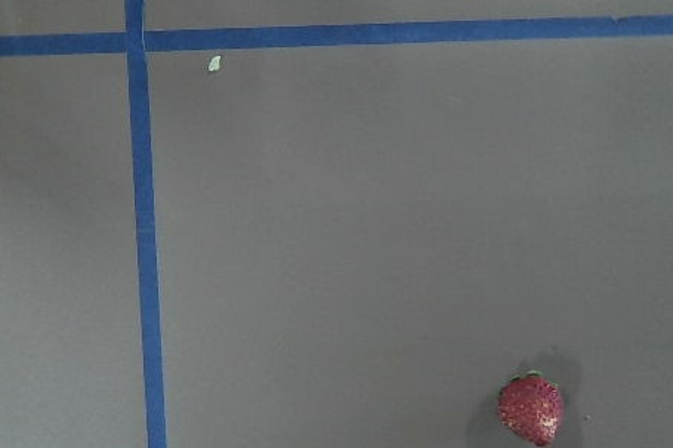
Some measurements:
> How much jaw opening does the strawberry require?
31mm
